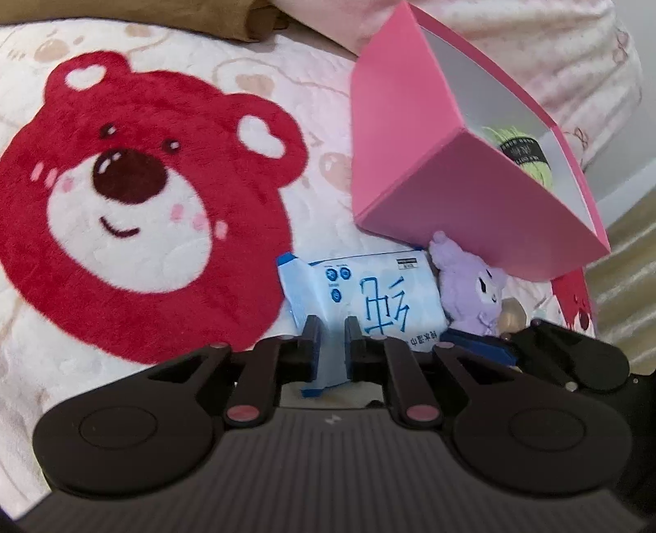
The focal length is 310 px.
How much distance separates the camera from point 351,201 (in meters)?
0.23

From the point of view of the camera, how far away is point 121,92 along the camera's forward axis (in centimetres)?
16.6

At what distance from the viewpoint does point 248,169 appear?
0.645 feet

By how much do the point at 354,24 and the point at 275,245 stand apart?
252 millimetres

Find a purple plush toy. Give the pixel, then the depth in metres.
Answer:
[471,295], 0.199 metres

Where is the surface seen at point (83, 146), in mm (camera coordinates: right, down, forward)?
(-161, -71, 141)

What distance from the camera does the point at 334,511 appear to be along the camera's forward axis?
0.116 ft

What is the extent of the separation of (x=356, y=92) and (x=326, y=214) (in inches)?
5.51

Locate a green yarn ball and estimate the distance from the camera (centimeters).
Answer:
(524, 151), 30.6 centimeters

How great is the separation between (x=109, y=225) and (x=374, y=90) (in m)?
0.22

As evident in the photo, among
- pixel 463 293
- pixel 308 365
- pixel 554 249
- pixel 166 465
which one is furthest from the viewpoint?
pixel 554 249

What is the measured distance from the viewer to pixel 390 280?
7.82 inches

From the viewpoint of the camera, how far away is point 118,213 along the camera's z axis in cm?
14.2

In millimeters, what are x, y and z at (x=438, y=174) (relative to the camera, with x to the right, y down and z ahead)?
(58, -44, 157)

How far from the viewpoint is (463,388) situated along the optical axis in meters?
0.07

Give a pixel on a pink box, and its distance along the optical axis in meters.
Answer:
(431, 163), 0.149 meters

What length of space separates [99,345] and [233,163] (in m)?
0.14

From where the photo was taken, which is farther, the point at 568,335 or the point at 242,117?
the point at 242,117

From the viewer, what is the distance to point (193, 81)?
19.8cm

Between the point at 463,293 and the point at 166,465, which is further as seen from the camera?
the point at 463,293
